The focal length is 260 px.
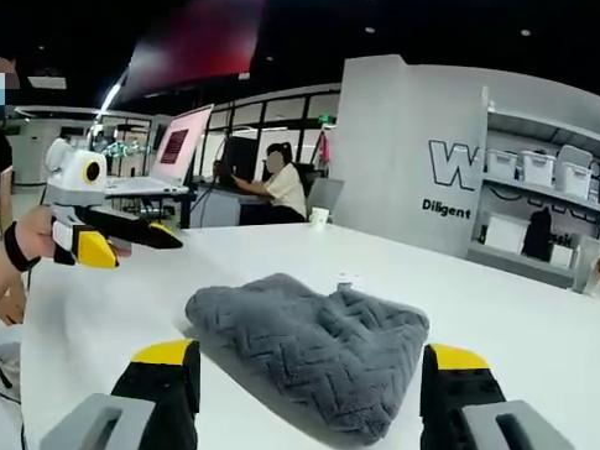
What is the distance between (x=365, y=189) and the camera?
2.87m

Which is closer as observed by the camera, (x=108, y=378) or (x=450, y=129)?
(x=108, y=378)

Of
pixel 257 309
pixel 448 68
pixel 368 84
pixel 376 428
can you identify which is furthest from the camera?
pixel 368 84

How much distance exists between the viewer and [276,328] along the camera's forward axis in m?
0.21

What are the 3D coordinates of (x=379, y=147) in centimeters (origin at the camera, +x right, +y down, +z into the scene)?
(88.7, -86.9, 275.9)

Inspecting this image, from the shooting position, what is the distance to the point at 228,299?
24.3 centimetres

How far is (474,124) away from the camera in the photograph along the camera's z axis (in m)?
2.15

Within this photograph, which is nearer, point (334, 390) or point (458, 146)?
point (334, 390)

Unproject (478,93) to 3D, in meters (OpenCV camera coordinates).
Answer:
(1.920, -1.432, 2.080)

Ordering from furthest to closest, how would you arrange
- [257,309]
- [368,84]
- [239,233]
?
[368,84]
[239,233]
[257,309]

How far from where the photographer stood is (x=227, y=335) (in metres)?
0.22

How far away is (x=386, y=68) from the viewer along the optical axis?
262.6cm

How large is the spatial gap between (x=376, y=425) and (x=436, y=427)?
11.5 cm

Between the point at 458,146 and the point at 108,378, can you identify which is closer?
the point at 108,378

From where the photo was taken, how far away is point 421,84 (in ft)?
8.03

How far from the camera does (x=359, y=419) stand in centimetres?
13.6

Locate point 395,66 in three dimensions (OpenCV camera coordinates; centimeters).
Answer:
(112.9, -189.7, 255.4)

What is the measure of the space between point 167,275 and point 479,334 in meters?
0.55

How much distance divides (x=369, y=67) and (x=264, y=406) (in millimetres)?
3443

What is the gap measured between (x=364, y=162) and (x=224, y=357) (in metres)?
2.88

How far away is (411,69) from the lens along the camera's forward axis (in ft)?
8.16

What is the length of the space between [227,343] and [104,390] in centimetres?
12.5

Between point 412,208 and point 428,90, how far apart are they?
137.2 centimetres
